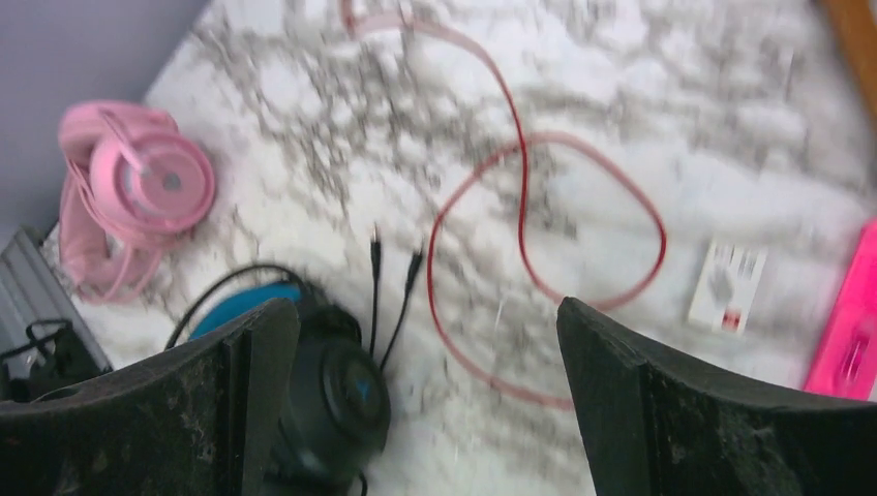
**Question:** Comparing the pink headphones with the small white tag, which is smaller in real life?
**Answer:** the small white tag

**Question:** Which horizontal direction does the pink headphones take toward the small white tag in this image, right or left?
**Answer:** right

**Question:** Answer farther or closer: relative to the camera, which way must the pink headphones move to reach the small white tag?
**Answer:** closer

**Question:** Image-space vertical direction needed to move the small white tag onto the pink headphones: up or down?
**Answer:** up

